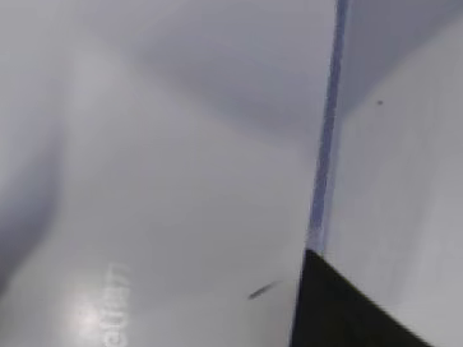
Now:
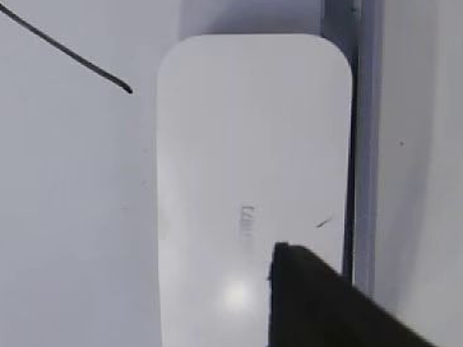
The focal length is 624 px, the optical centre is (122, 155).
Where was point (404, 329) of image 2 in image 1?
on the gripper
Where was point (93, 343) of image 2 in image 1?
out of view
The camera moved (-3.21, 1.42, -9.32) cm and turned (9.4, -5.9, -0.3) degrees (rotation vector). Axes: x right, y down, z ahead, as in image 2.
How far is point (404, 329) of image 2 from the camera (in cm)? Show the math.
Same point in image 1: it moves with the camera, so can't triangulate
Depth by eye ≈ 8.8 cm
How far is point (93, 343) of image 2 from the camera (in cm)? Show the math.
Same point in image 1: out of view, so can't triangulate
Depth by eye ≈ 27.8 cm
